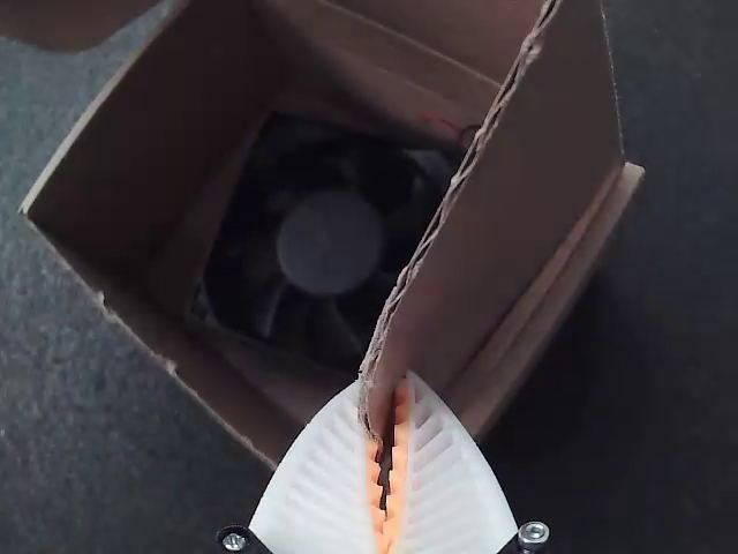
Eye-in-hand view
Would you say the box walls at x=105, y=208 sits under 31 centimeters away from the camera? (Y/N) Y
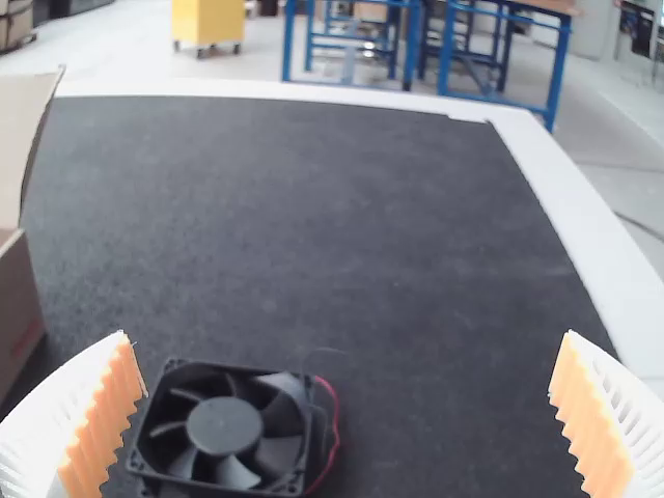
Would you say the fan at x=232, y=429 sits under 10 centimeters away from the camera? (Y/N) N
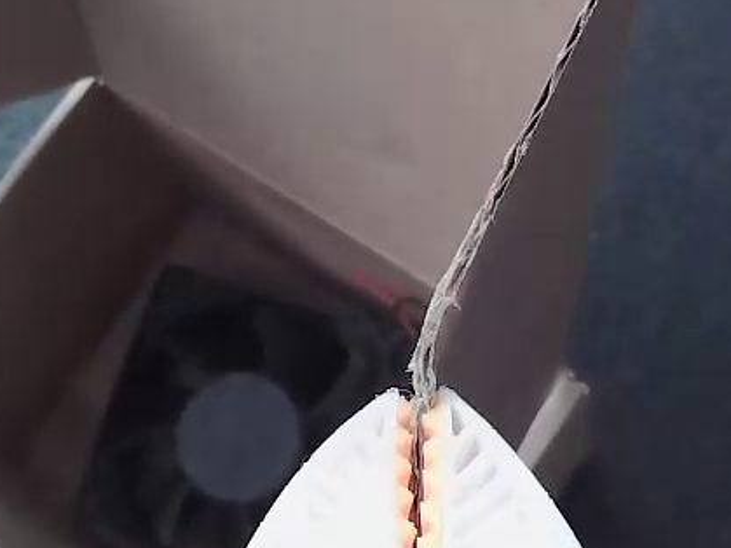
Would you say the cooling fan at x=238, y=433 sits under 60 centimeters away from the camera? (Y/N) Y
